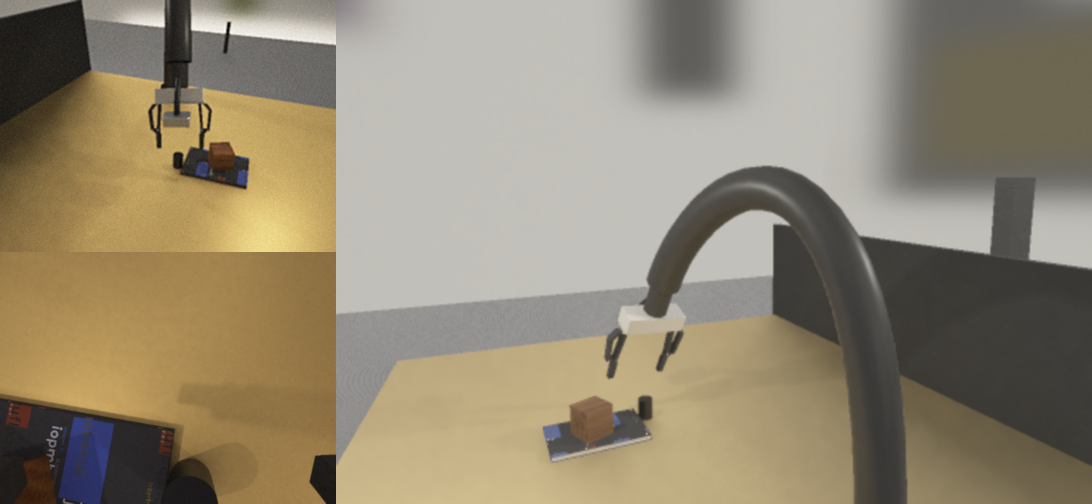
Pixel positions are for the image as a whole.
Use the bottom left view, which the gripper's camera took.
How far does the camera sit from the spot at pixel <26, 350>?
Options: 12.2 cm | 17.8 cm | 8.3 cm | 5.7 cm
17.8 cm
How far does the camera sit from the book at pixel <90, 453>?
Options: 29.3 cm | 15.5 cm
15.5 cm
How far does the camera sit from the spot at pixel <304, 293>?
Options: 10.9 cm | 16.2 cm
16.2 cm
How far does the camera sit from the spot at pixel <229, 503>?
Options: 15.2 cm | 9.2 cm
15.2 cm
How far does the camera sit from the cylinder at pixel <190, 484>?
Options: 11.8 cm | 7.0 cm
11.8 cm
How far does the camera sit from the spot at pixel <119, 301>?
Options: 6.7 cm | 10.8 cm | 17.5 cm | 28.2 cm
17.5 cm
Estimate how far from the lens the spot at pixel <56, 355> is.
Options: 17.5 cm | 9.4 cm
17.5 cm
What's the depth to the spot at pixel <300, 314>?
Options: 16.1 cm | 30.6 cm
16.1 cm
